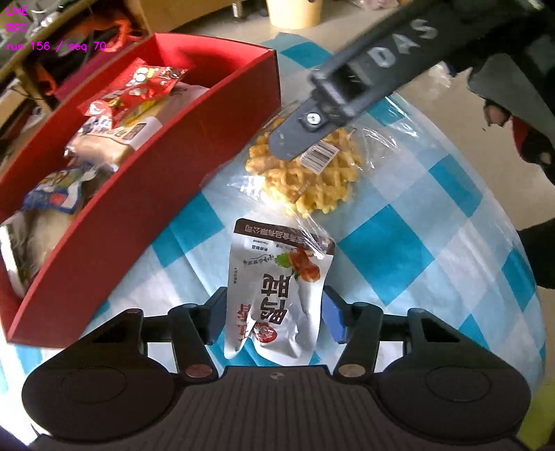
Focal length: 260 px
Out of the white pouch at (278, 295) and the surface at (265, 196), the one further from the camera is the surface at (265, 196).
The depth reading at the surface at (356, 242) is 16.5 cm.
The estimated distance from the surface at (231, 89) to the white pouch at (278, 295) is 14.0 cm.
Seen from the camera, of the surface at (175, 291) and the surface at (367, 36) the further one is the surface at (175, 291).
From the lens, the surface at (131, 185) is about 13.8 cm away.
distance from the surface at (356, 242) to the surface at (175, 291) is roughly 12.4 cm
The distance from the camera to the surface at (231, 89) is 15.9 cm.
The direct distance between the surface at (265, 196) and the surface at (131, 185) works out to 8.9 cm.
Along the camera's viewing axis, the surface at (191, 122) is 15.1 cm out.
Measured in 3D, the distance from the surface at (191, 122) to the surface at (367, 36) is 12.0 cm.
